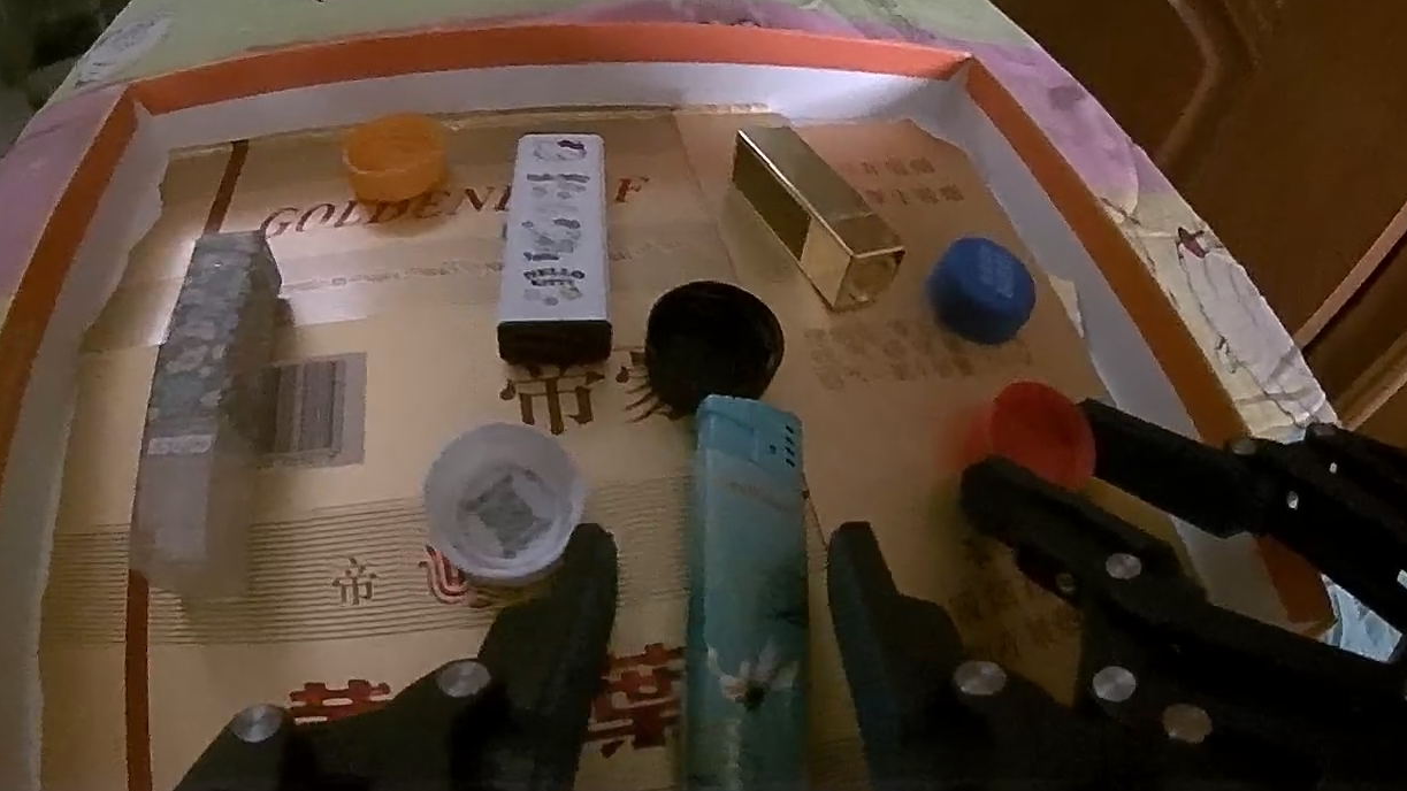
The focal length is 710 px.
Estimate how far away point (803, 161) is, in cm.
19.0
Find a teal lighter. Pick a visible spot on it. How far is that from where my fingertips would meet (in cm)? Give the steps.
Where the fingertips would meet: pixel (725, 546), depth ≈ 13.1 cm
Teal lighter: pixel (744, 555), depth ≈ 12.4 cm
Ahead = object depth - fingertip depth = 12.4 - 13.1 = -0.7 cm
Right of the fingertips ≈ 0.3 cm
Down from the fingertips ≈ 0.0 cm
Total distance = √(ahead² + right² + down²) = √((-0.7)² + 0.3² + 0.0²) = 0.8 cm
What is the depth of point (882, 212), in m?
0.212
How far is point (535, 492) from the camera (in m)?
0.131
